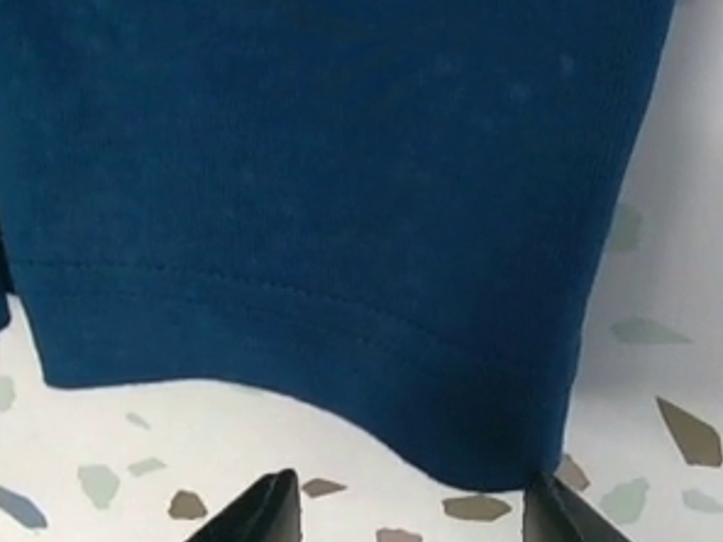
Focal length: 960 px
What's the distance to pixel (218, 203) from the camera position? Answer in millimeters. 149
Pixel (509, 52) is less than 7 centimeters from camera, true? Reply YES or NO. NO
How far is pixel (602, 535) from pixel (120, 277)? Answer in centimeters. 9
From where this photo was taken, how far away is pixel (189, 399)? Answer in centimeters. 19
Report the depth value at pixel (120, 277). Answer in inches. 6
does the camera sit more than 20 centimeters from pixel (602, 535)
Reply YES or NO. NO
